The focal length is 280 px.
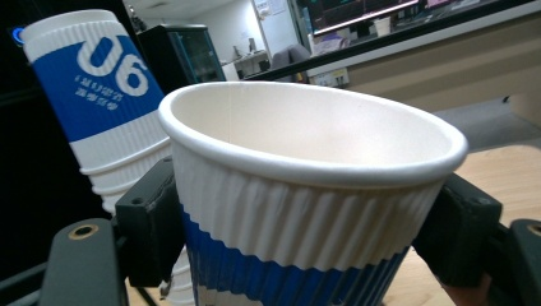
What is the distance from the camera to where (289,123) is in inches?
4.48

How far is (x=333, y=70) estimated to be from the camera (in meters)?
1.419

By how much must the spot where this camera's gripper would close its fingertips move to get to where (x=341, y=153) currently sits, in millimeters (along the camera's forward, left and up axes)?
(2, -21, 8)

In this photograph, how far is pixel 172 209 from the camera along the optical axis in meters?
0.076

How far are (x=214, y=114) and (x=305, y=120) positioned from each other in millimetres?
40

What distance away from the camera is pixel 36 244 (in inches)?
40.99

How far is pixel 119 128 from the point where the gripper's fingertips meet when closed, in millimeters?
124

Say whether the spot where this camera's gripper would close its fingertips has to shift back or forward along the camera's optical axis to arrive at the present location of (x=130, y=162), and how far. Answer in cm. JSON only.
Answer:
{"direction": "forward", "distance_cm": 6.8}

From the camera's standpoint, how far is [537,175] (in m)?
0.356

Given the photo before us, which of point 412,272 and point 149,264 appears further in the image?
point 412,272

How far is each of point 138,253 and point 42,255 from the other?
1.340 m

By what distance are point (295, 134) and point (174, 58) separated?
1.455 m

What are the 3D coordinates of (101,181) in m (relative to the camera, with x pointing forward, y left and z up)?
(0.186, 0.113, -0.019)

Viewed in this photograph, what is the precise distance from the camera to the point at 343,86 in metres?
1.449

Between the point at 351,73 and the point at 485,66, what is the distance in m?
0.608

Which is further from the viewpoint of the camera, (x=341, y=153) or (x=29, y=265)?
(x=29, y=265)

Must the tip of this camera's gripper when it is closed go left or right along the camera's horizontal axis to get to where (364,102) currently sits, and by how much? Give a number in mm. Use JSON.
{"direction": "right", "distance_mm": 27}

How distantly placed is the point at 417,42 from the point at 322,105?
144.6 cm

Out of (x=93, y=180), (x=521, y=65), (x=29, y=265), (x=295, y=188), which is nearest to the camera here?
(x=295, y=188)

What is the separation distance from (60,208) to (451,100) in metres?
1.870

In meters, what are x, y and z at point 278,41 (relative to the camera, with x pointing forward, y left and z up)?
(4.759, -0.168, 1.933)

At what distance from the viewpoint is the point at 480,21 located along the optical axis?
1.190 m

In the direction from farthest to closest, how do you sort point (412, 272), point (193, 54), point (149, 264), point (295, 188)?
point (193, 54) > point (412, 272) > point (149, 264) > point (295, 188)

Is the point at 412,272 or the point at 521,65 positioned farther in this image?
the point at 521,65

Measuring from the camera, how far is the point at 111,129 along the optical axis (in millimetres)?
174

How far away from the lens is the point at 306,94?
0.114m

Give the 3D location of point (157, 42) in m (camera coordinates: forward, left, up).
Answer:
(1.383, 0.559, 0.557)
